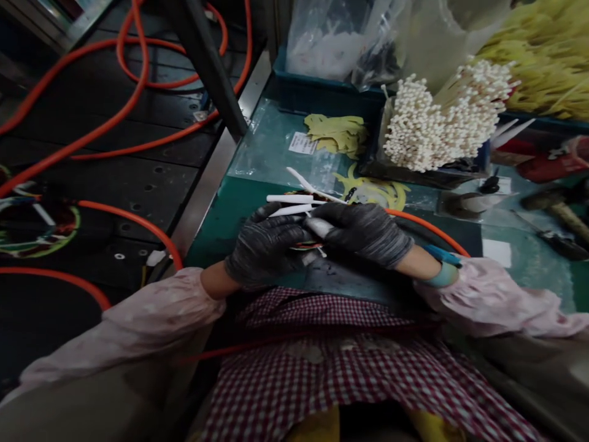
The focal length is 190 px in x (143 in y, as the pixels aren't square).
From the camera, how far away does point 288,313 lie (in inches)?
14.80

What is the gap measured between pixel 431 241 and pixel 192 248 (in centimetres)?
42.4

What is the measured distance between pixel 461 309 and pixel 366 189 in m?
0.266

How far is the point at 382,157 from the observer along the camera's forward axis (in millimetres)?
300

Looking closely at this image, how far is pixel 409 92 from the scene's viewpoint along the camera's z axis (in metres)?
0.242

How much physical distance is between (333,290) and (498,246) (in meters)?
0.327

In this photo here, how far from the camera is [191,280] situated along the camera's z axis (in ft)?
0.839

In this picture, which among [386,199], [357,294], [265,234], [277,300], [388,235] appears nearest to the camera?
[388,235]

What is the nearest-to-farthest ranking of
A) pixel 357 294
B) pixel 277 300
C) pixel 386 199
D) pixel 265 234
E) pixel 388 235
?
1. pixel 388 235
2. pixel 265 234
3. pixel 357 294
4. pixel 386 199
5. pixel 277 300

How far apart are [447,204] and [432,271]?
0.804 ft

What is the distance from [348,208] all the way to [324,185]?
173 mm

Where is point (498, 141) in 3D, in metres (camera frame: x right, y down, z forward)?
(0.383, -0.198, 0.353)

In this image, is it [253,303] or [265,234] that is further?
[253,303]

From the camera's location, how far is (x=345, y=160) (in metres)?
0.383

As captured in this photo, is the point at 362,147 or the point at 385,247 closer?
the point at 385,247

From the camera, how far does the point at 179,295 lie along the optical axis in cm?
23.7

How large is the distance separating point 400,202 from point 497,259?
0.721ft

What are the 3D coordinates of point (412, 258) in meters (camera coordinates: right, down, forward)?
(0.130, 0.054, 0.209)

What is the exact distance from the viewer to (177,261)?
1.060 ft

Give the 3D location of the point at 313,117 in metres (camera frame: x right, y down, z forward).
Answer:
(0.040, -0.282, 0.396)

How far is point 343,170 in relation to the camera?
37.5cm

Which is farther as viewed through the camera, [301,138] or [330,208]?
[301,138]

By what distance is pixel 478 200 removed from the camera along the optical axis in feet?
1.059
